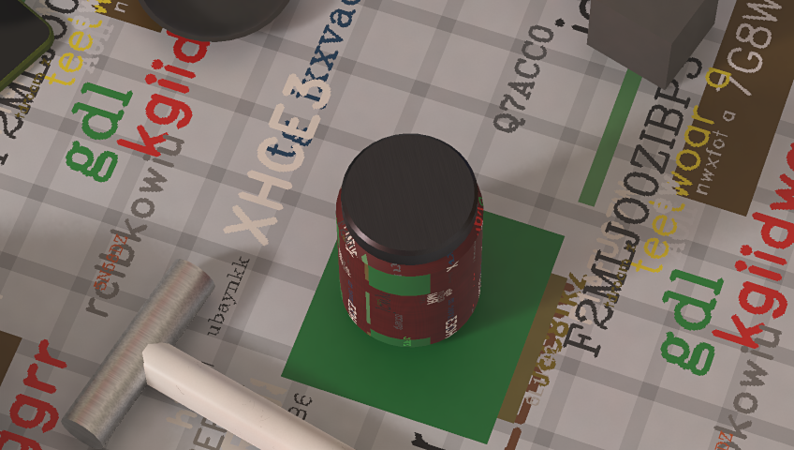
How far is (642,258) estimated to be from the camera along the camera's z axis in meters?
1.702

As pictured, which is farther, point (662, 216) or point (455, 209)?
point (662, 216)

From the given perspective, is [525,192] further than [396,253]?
Yes

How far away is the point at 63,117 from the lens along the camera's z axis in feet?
5.720

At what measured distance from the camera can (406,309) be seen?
1629 millimetres

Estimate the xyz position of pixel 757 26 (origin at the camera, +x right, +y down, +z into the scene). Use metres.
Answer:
(0.207, -0.113, 1.766)

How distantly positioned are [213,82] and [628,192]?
24.4 centimetres

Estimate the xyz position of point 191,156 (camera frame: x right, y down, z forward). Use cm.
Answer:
(-11.5, -3.9, 173.2)

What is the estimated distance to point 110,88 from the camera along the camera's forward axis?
1752mm

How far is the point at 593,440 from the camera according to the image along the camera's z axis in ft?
5.426

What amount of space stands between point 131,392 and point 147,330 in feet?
0.114

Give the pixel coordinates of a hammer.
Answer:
(181, 377)

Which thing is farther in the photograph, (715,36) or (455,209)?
(715,36)

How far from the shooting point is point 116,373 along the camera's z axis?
5.395 feet

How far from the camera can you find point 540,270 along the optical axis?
1.699 m

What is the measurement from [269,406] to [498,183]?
7.57 inches

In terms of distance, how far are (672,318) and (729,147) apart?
0.111 metres

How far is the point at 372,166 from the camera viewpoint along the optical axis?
1.598 m
